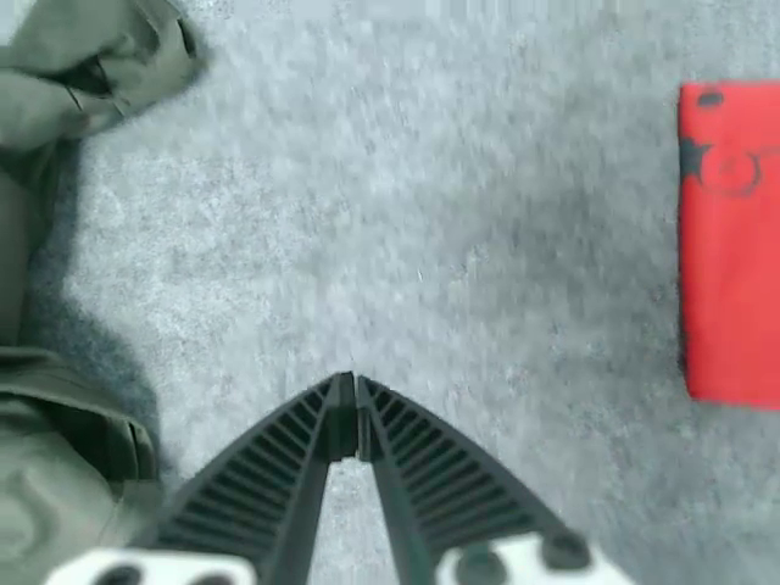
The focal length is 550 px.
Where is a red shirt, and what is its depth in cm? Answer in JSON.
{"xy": [731, 244], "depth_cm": 21.2}
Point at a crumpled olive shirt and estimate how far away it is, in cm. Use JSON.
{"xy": [73, 62], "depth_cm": 22.5}
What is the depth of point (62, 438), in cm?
21.0
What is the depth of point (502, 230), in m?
0.234
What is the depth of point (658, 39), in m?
0.227
